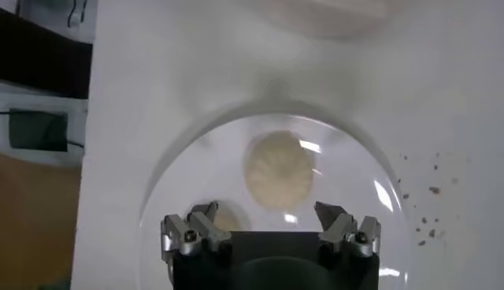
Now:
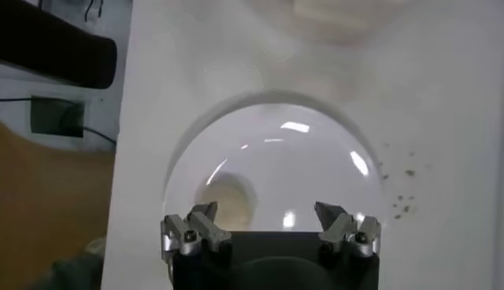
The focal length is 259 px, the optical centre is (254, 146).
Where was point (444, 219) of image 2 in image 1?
[477, 244]
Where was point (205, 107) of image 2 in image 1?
[189, 121]
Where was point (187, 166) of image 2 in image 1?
[168, 194]
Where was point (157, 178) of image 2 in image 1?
[133, 208]
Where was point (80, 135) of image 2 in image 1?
[64, 150]
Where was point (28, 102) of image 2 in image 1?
[7, 116]
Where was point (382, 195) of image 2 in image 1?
[403, 218]
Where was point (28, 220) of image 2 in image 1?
[14, 240]
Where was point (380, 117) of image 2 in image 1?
[397, 126]
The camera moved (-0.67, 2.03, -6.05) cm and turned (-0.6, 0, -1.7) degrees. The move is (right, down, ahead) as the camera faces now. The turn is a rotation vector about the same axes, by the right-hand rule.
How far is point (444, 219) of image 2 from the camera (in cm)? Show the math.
Match in image 1: (477, 244)
Lens distortion: small
Corrected for the turn = (477, 244) rotated by (0.6, 0, 1.7) degrees = (473, 247)
Disparity in x = 473 - 444 = 29 px
Pixels from centre = 473 - 254 = 219 px
Depth = (focal length * move right - pixels from centre * move ahead) / disparity = (259 * (-0.67) - 219 * (-6.05)) / 29 = (-173.53 - (-1324.95)) / 29 = 1151.42 / 29 = 39.7 cm
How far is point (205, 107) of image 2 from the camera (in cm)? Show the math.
Match in image 1: (189, 121)
Lens distortion: small
Corrected for the turn = (189, 121) rotated by (0.6, 0, 1.7) degrees = (190, 116)
Disparity in x = 190 - 205 = -15 px
Pixels from centre = 190 - 254 = -64 px
Depth = (focal length * move right - pixels from centre * move ahead) / disparity = (259 * (-0.67) - (-64) * (-6.05)) / (-15) = (-173.53 - 387.2) / (-15) = -560.73 / (-15) = 37.4 cm
